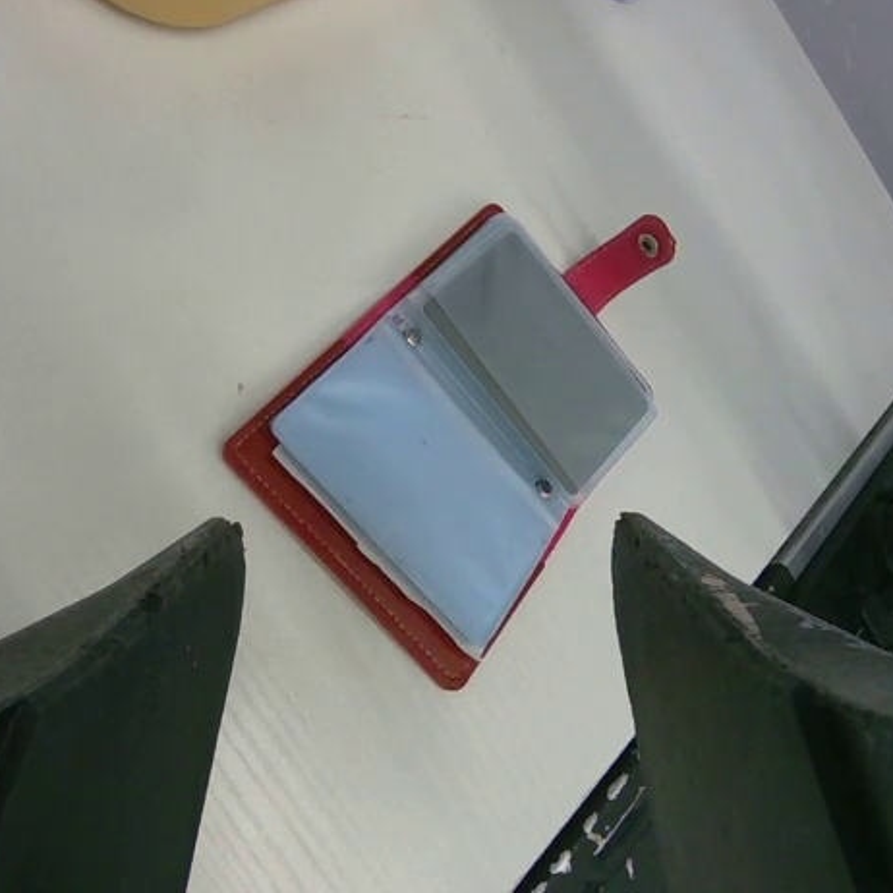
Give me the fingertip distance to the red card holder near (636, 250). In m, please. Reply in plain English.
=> Distance from the fingertips to the red card holder: 0.216 meters.
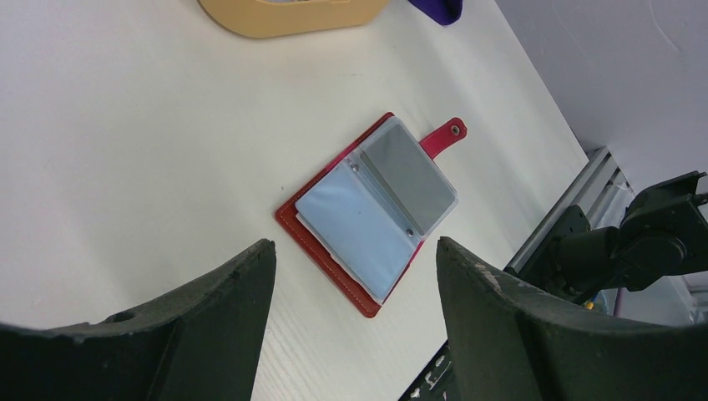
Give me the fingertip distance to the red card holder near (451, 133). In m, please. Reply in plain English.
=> Distance from the fingertips to the red card holder: 0.221 meters.
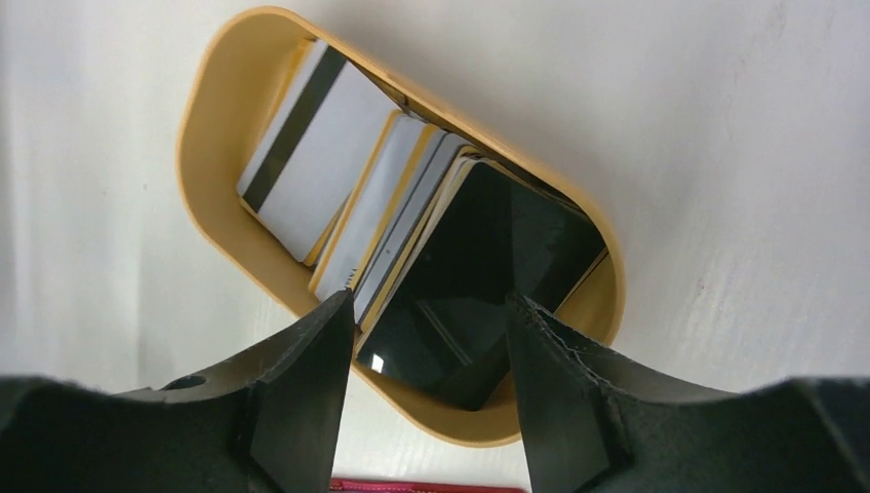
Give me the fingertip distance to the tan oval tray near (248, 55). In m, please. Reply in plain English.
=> Distance from the fingertips to the tan oval tray: 0.133 meters.
